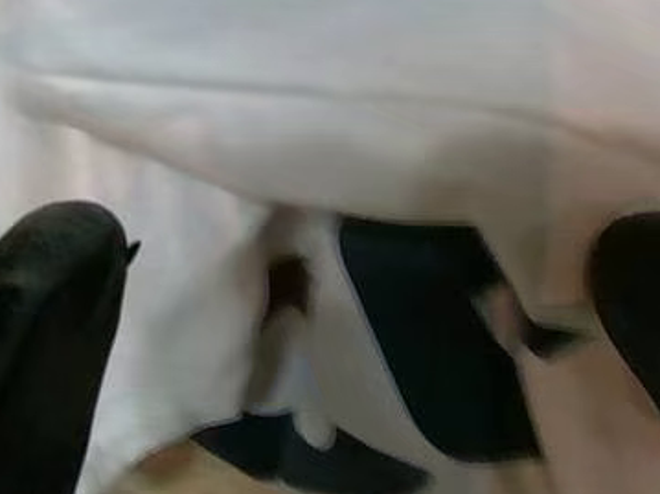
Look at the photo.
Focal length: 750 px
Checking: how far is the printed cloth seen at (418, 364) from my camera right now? About 15.4 cm
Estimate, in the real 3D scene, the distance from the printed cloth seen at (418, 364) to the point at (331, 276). About 2.5 cm
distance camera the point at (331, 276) About 15.6 cm
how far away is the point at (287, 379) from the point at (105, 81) About 9.4 cm
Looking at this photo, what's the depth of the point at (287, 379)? About 19.6 cm
